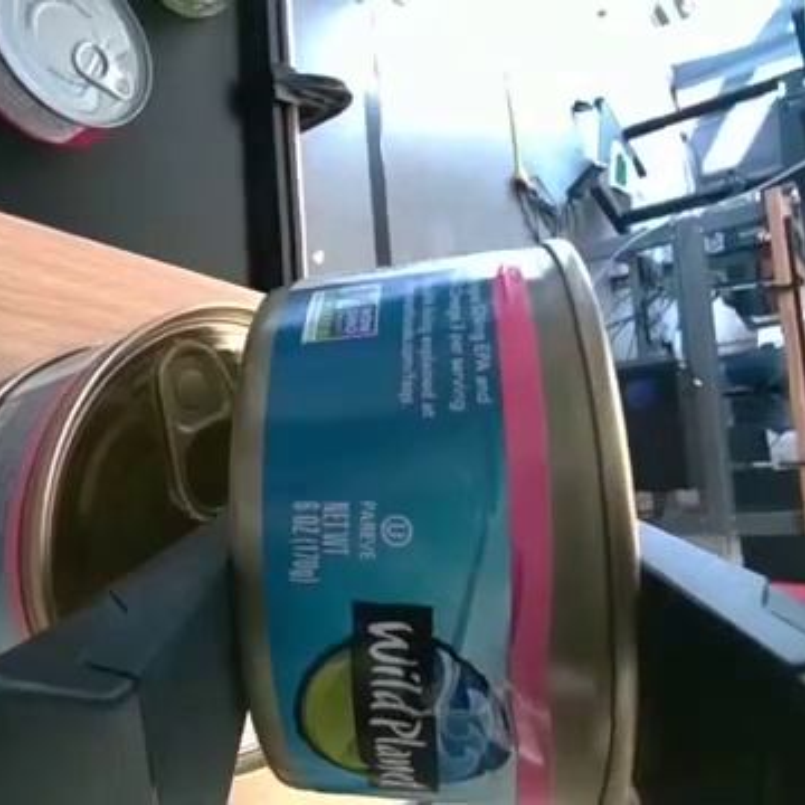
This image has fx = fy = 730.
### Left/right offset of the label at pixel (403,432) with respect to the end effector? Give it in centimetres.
0.5 centimetres to the left.

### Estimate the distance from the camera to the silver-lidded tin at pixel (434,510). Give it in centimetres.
8.1 centimetres.

